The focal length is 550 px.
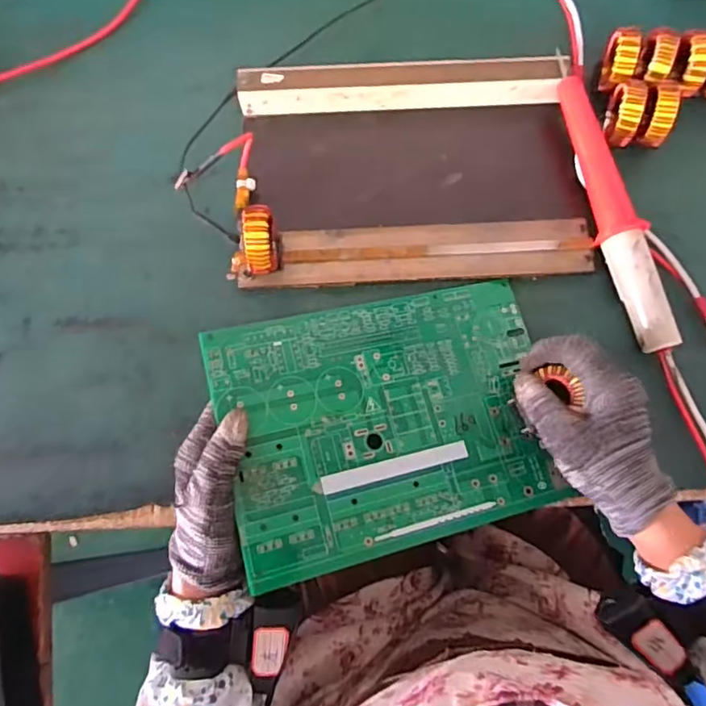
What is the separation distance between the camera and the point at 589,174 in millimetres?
458

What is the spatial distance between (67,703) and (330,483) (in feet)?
3.040

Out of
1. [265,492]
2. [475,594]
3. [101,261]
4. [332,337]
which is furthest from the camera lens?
[475,594]

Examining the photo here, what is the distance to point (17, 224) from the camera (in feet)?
1.592

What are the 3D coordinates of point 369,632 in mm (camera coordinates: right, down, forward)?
(15, 244, 475)

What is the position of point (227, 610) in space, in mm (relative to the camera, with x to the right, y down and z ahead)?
(-83, 172, 367)

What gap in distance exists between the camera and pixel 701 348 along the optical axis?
43.3 centimetres

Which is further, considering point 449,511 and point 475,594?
point 475,594

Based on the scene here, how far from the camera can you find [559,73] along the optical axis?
0.478 metres

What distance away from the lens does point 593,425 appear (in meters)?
0.353

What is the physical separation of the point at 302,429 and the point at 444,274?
0.585 feet

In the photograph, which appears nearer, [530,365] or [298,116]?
[530,365]

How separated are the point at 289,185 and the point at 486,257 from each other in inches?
7.15

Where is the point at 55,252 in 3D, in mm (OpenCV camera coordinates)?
(-256, -86, 478)

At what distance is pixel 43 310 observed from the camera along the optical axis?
46.1 cm

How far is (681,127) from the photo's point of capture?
0.513m

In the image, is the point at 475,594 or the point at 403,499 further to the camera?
the point at 475,594

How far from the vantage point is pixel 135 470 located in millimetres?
427

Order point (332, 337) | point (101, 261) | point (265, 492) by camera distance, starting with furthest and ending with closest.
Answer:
1. point (101, 261)
2. point (332, 337)
3. point (265, 492)

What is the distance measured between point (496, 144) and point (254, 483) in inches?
14.12

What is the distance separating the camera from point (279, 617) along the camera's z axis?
0.381 meters

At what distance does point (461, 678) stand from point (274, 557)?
5.42 inches

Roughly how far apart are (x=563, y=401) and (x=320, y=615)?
0.961 ft
